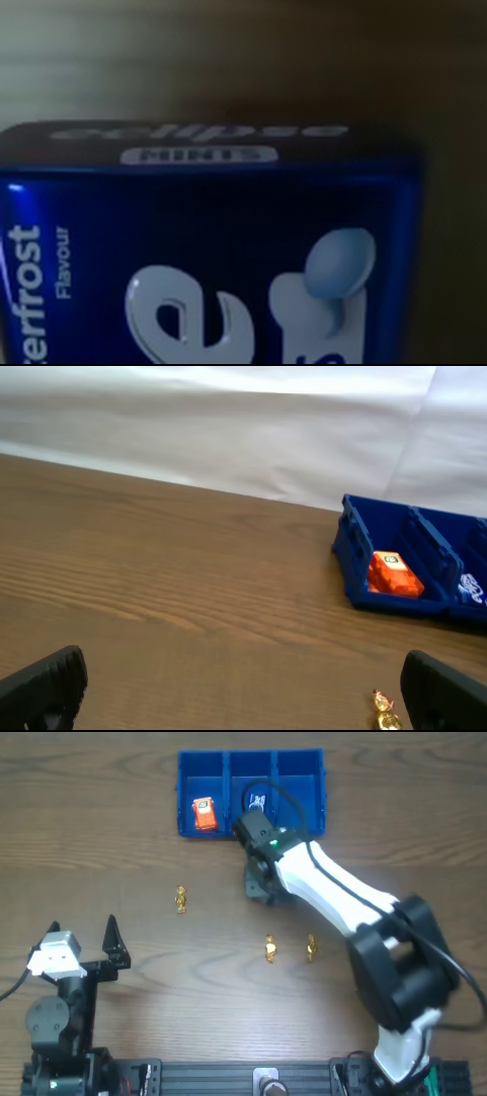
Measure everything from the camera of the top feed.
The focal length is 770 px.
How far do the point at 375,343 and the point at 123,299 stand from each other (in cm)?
2.1

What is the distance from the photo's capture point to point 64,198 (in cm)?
6.1

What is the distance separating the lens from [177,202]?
0.061 m

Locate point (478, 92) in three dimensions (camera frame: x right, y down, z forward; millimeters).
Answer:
(40, -15, 133)

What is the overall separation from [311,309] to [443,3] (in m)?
0.083

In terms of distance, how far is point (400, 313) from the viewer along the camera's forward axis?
0.214 feet

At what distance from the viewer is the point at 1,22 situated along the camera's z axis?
0.129 meters

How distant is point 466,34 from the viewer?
0.132 metres

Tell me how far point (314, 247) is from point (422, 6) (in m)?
0.081

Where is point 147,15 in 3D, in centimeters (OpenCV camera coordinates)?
(-1.6, -2.7, 13.0)

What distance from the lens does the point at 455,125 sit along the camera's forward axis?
13.4 cm

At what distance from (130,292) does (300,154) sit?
0.018 m

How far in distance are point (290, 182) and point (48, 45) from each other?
8.2cm

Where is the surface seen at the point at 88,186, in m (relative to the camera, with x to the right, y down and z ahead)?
(-0.012, 0.000, 0.061)

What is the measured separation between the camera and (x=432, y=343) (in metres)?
0.140

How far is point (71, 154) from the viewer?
0.066 m

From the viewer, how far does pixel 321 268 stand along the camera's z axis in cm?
6.2
